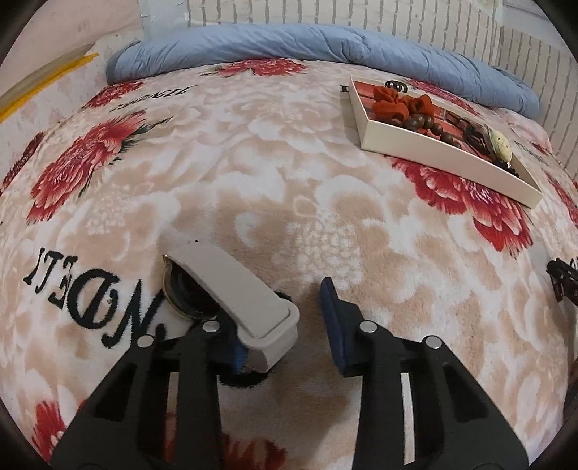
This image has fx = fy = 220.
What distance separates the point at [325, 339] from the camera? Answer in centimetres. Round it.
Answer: 11 centimetres
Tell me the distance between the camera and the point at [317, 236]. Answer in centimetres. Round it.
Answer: 15 centimetres
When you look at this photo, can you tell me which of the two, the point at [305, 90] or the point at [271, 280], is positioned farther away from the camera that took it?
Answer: The point at [305, 90]
